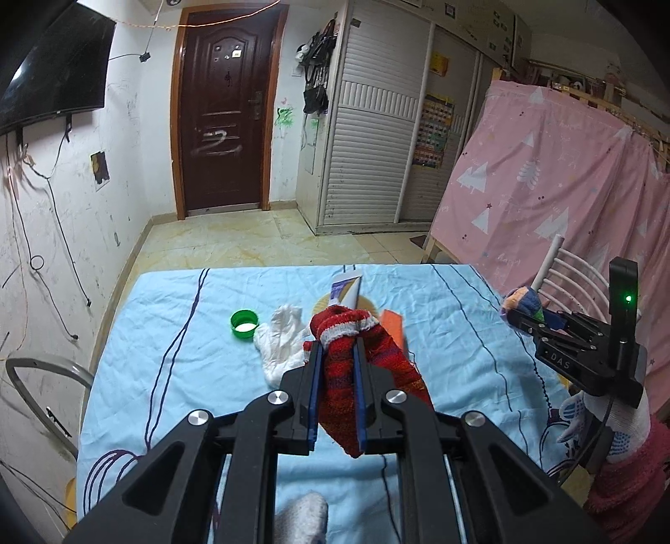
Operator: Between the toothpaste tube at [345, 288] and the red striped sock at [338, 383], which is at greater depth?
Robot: the toothpaste tube
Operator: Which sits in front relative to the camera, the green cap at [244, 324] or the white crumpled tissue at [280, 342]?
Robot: the white crumpled tissue
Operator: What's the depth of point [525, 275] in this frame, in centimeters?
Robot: around 114.7 centimeters
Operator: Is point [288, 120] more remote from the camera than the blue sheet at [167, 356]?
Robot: yes
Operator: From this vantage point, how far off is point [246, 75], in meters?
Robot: around 1.529 meters
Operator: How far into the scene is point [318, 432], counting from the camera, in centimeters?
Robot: around 19.2 centimeters
